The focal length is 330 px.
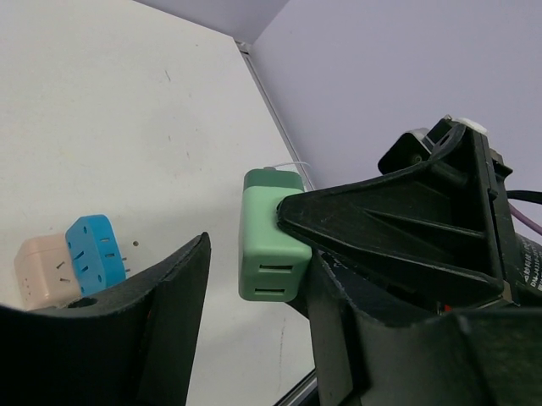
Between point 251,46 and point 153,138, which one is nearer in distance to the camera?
point 153,138

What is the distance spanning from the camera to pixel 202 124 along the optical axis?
1.866 feet

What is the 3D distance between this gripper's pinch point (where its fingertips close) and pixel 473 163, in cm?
10.8

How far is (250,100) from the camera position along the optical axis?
2.329 ft

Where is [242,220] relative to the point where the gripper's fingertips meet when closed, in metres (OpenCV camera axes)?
(-0.005, -0.012, -0.018)

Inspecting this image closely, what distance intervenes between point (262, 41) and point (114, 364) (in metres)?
0.879

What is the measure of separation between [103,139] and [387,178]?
39.5 centimetres

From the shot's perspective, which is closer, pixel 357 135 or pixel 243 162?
pixel 243 162

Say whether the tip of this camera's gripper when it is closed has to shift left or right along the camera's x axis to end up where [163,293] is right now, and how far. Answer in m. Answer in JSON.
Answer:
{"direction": "left", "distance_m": 0.022}

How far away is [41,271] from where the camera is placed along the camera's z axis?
26.8 cm

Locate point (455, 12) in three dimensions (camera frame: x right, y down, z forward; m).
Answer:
(0.316, -0.329, 0.558)

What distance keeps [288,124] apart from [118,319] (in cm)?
77.9

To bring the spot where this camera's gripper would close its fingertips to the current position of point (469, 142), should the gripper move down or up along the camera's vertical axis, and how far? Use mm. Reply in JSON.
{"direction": "up", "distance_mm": 49}

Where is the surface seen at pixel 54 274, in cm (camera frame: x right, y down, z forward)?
(-17.8, 5.7, 27.2)

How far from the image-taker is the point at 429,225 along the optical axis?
0.422 feet

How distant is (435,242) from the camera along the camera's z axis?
0.132 meters

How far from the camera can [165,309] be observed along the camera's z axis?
0.087 m

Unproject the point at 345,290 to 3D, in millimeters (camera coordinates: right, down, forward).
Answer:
(20, 22, 86)

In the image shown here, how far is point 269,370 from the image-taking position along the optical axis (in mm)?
439

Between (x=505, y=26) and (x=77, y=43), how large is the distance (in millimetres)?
648

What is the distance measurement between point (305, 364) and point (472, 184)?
16.54 inches

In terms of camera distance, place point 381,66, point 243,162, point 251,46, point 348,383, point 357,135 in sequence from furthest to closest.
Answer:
point 251,46, point 357,135, point 381,66, point 243,162, point 348,383

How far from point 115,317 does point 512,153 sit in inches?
25.31

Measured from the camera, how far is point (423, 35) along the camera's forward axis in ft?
1.944

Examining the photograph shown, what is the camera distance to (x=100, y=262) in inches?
9.71

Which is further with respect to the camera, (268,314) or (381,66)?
(381,66)

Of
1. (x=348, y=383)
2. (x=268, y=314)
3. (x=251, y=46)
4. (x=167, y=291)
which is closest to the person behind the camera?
(x=348, y=383)
